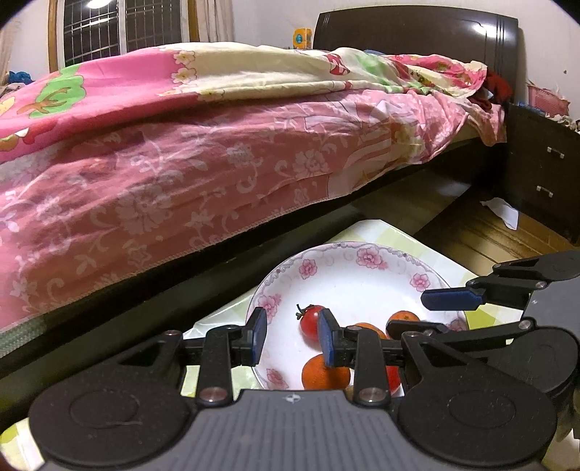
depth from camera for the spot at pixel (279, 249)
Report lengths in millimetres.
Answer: Maybe 267 mm.
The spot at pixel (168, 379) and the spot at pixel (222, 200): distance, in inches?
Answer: approx 6.9 in
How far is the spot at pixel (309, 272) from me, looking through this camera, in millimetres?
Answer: The camera is 253 mm from the spot at pixel (309, 272).
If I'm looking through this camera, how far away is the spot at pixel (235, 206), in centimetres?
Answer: Around 23.1 cm.
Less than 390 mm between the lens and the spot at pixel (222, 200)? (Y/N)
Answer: Y.
